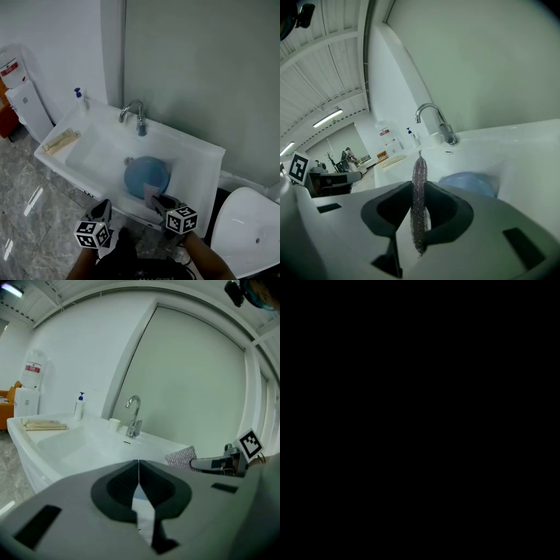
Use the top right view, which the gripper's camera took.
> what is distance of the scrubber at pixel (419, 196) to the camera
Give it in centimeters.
Looks like 9.5cm.
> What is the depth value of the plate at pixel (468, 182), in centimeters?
It's about 30.4cm away.
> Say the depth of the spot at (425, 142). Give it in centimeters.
Maybe 73.6cm.
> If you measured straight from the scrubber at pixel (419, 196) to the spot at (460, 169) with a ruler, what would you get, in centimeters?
That's roughly 36.3cm.
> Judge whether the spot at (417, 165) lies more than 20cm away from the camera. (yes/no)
No
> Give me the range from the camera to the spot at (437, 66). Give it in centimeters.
Roughly 49.0cm from the viewpoint.
